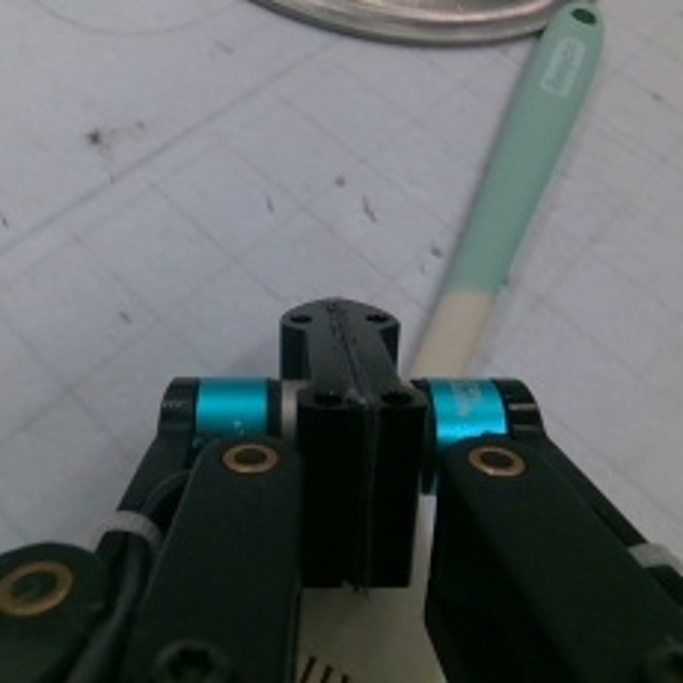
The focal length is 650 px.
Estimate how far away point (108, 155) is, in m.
0.136
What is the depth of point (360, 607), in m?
0.097
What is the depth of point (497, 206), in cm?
13.9
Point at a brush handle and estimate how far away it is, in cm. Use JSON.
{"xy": [556, 78], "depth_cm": 16.1}
